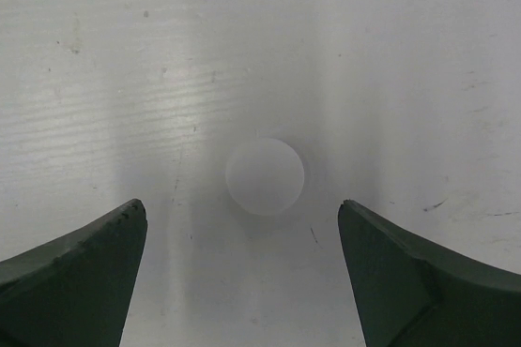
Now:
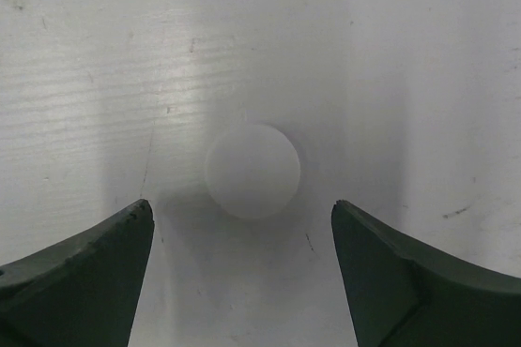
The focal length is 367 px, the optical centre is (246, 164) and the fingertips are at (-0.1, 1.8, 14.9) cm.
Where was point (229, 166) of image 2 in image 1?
[246, 173]
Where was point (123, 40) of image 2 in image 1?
[158, 75]
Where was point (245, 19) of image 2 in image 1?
[255, 55]
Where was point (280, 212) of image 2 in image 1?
[288, 210]
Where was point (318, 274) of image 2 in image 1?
[323, 263]
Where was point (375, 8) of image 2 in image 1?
[357, 44]
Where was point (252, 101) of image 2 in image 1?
[262, 120]
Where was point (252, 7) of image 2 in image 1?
[260, 46]
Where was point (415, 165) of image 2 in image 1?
[397, 168]
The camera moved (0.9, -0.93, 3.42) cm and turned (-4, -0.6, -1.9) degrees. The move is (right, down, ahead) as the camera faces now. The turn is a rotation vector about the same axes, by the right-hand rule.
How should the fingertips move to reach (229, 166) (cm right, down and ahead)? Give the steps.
In image 1: (246, 173)
Lens distortion: small
Without the rotation = (246, 173) rotated by (4, 0.6, 1.9) degrees = (250, 147)
Shift in x = 250 - 229 = 21 px
Pixels from centre = 250 - 246 = 4 px
Depth = (focal length * move right - pixels from centre * move ahead) / shift = (367 * 0.9 - 4 * 3.42) / 21 = (330.3 - 13.68) / 21 = 316.62 / 21 = 15.1 cm
Right of the camera = (x - centre x) * depth / focal length = (229 - 246) * 15.1 / 367 = -0.7 cm
Down from the camera = (y - centre y) * depth / focal length = (166 - 164) * 15.1 / 367 = 0.1 cm
Offset = (right, down, depth) - fingertips = (-0.7, 0.1, 15.1) - (-0.1, 1.8, 14.9) = (-0.6, -1.7, 0.2) cm
Would closing now pinch that exact spot? maybe
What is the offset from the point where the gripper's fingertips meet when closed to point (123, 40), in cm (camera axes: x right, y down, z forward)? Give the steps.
In image 1: (158, 75)
Lens distortion: small
Without the rotation = (158, 75) rotated by (4, 0.6, 1.9) degrees = (164, 45)
Shift in x = 164 - 123 = 41 px
Pixels from centre = 164 - 246 = -82 px
Depth = (focal length * move right - pixels from centre * move ahead) / shift = (367 * 0.9 - (-82) * 3.42) / 41 = (330.3 - (-280.44)) / 41 = 610.74 / 41 = 14.9 cm
Right of the camera = (x - centre x) * depth / focal length = (123 - 246) * 14.9 / 367 = -5.0 cm
Down from the camera = (y - centre y) * depth / focal length = (40 - 164) * 14.9 / 367 = -5.0 cm
Offset = (right, down, depth) - fingertips = (-5.0, -5.0, 14.9) - (-0.1, 1.8, 14.9) = (-4.9, -6.8, 0.0) cm
Would closing now pinch that exact spot? no
